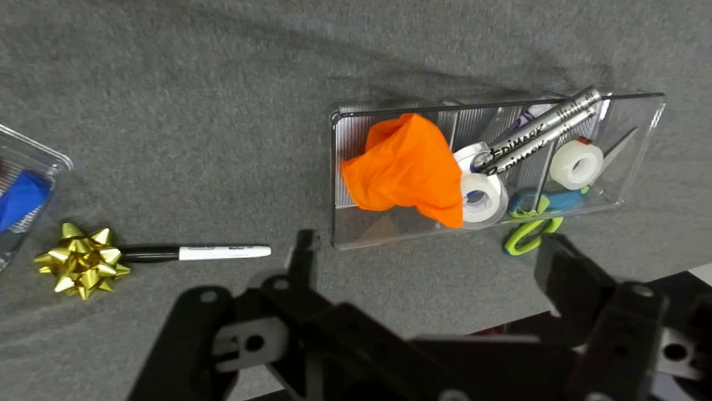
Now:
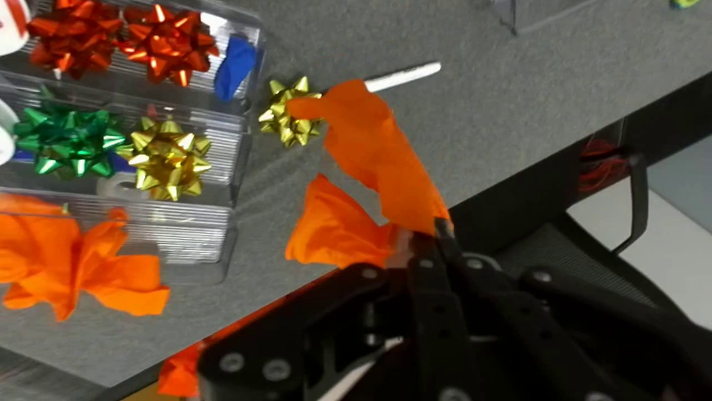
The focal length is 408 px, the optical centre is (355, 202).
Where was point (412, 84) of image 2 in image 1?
[238, 261]
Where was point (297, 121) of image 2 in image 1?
[83, 272]
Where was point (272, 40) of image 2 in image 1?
[78, 184]
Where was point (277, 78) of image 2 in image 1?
[74, 222]
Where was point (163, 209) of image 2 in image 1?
out of view
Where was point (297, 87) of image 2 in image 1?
[94, 237]
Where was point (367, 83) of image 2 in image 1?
[182, 250]
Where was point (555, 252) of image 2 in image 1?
out of view
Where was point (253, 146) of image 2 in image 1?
[27, 283]
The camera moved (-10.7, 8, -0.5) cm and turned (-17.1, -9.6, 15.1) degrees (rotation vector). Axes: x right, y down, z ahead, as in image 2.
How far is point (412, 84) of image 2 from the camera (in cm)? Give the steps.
In image 1: (238, 261)
Lens distortion: small
With the camera's turn undone = (238, 261) rotated by (17.1, 9.6, -15.1) degrees = (312, 158)
Parallax in x = 312 - 412 = -100 px
Pixels from centre = 312 - 355 = -43 px
Depth = (focal length * move right - pixels from centre * move ahead) / parallax = (408 * (-10.7) - (-43) * (-0.5)) / (-100) = (-4365.6 - 21.5) / (-100) = -4387.1 / (-100) = 43.9 cm
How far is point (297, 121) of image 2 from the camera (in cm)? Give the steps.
In image 1: (83, 272)
Lens distortion: small
With the camera's turn undone = (83, 272) rotated by (17.1, 9.6, -15.1) degrees = (187, 202)
Parallax in x = 187 - 297 = -110 px
Pixels from centre = 187 - 355 = -168 px
Depth = (focal length * move right - pixels from centre * move ahead) / parallax = (408 * (-10.7) - (-168) * (-0.5)) / (-110) = (-4365.6 - 84) / (-110) = -4449.6 / (-110) = 40.5 cm
